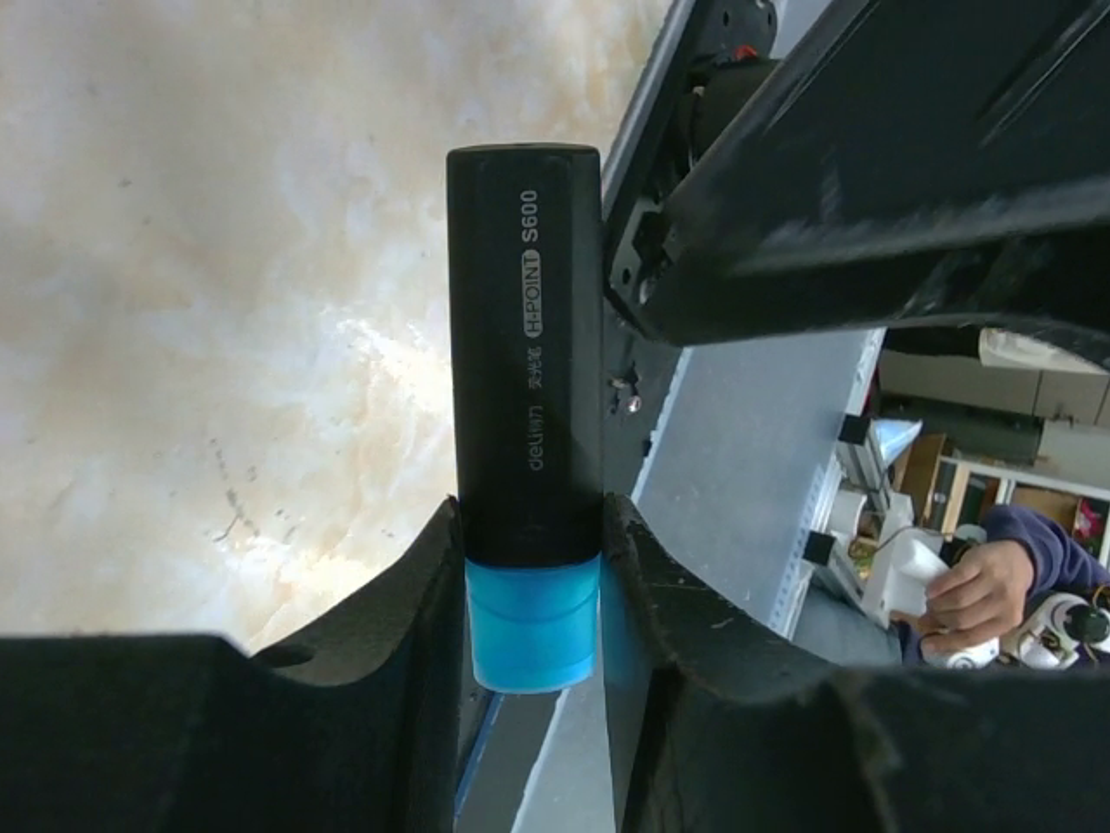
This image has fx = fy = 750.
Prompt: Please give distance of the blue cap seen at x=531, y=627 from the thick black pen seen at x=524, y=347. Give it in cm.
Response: 5.6

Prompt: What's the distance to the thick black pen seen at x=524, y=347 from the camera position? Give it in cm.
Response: 12.4

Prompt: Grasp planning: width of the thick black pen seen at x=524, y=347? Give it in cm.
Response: 2.5

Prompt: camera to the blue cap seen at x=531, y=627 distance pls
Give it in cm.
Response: 14.5

